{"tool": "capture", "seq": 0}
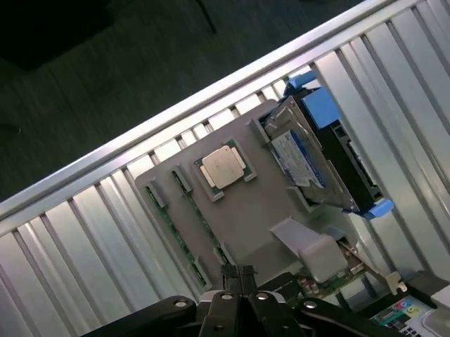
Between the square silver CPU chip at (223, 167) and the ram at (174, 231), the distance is 0.10 metres.
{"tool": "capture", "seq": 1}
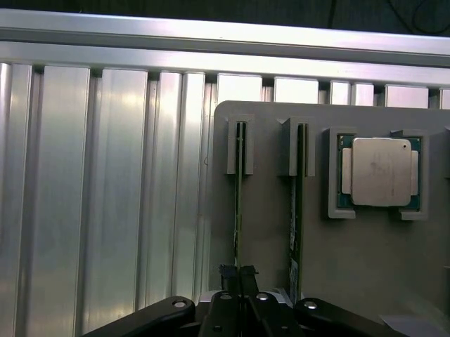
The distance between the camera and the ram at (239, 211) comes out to 0.16 metres.
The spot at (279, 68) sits 0.19 metres from the camera.
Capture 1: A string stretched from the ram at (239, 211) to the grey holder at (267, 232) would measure 0.03 metres.
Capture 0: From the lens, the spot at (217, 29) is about 1.22 metres away.
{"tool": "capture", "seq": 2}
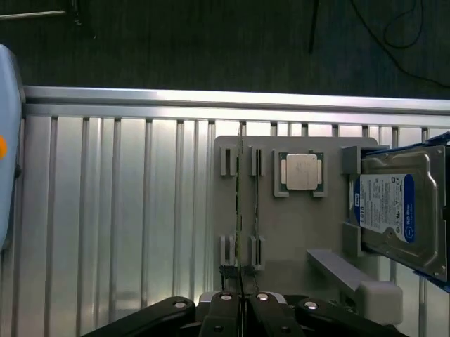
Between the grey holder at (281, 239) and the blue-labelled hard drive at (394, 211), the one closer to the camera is the blue-labelled hard drive.
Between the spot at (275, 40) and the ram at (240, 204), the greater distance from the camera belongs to the spot at (275, 40).
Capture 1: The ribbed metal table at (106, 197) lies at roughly 0.19 metres from the camera.
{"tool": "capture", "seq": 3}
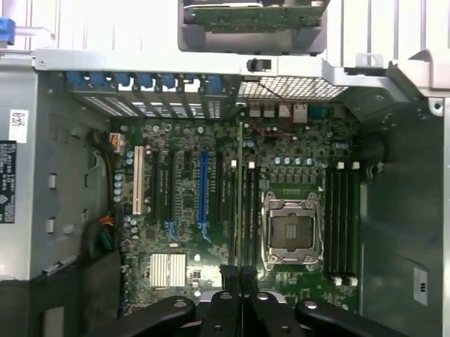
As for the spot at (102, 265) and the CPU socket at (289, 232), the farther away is the CPU socket at (289, 232).
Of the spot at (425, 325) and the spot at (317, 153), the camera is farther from the spot at (317, 153).
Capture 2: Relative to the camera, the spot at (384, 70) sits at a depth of 1.24 metres.
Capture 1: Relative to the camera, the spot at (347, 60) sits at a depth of 0.20 metres.
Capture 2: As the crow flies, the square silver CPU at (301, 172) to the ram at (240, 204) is 0.08 metres.
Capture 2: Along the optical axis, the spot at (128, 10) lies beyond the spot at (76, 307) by 0.86 metres.
